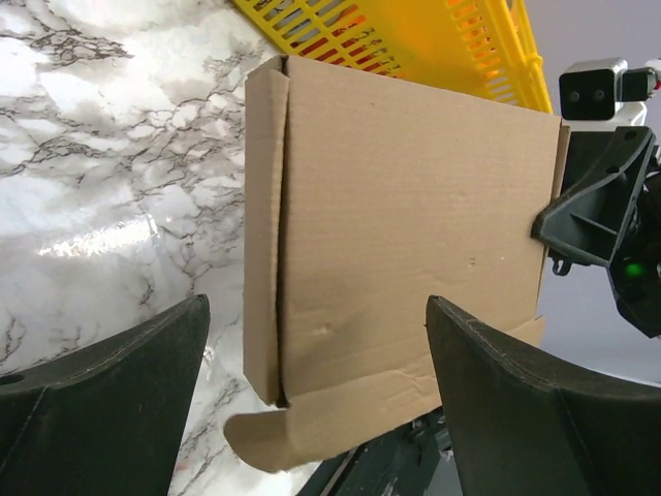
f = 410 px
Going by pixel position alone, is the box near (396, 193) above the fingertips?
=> Yes.
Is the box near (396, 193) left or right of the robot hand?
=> Right.
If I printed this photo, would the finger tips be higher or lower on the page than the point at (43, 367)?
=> Higher.
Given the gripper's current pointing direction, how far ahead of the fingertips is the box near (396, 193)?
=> 1.9 inches.
